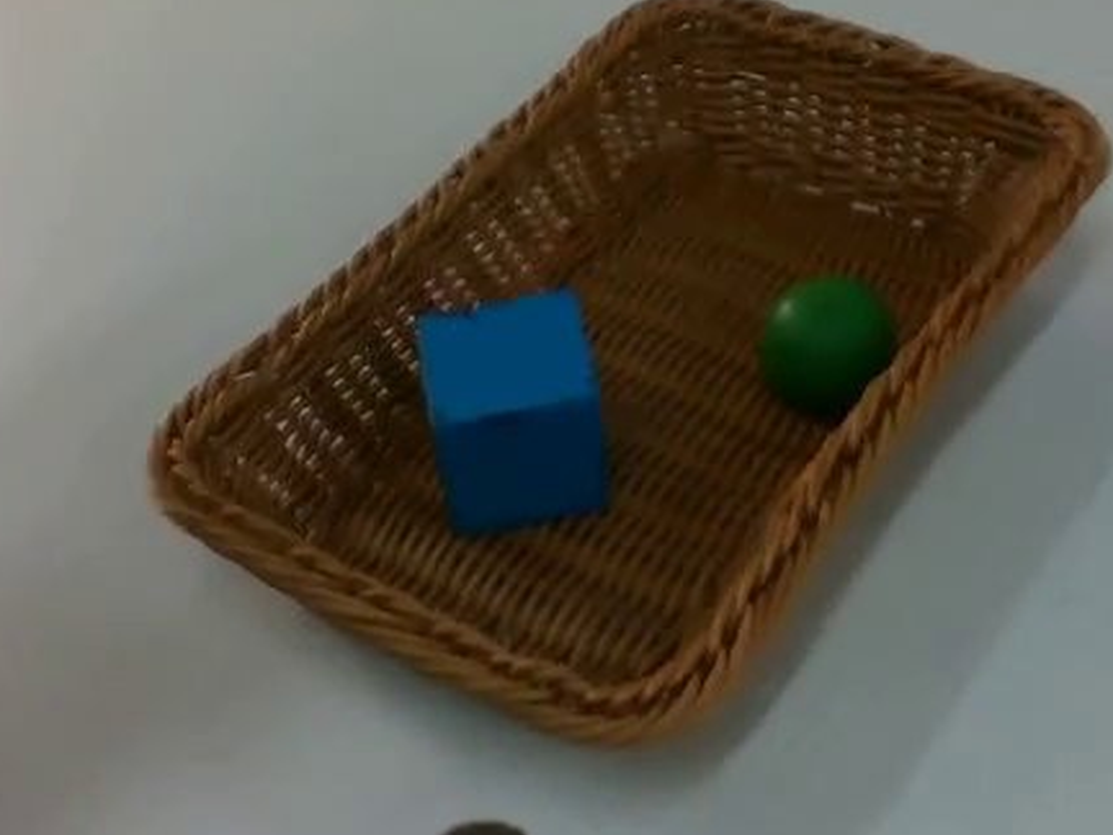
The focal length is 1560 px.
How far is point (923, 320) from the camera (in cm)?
54.5
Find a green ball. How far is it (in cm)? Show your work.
Location: (833, 333)
Opposite edges: (778, 396), (869, 290)
Size in the image = sqrt((869 - 778)**2 + (396 - 290)**2) = 140 px
True size ~ 4.4 cm
Distance = focal length * true size / size in the image = 1560 * 4.4 / 140 = 49.0 cm
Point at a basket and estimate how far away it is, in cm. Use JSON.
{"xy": [730, 148], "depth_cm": 60.8}
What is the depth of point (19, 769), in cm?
46.5
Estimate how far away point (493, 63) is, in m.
0.693
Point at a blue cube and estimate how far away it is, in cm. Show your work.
Location: (506, 367)
Opposite edges: (493, 304), (537, 522)
Size in the image = sqrt((537 - 493)**2 + (522 - 304)**2) = 222 px
True size ~ 6.9 cm
Distance = focal length * true size / size in the image = 1560 * 6.9 / 222 = 48.5 cm
